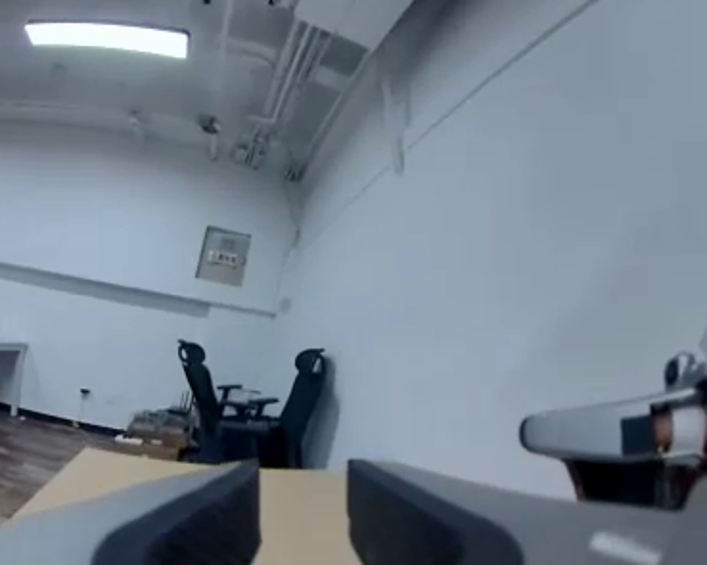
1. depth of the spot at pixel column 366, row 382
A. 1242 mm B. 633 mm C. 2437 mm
A.
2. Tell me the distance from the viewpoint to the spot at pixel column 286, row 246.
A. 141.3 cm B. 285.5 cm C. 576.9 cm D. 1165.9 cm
B.
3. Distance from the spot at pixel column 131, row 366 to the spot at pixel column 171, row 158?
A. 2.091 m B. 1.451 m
A.
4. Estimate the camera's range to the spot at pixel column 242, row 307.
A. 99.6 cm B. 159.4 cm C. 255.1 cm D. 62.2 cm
C.
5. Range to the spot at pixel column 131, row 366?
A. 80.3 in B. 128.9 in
A.
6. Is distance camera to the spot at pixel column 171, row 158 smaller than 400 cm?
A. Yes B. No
A.
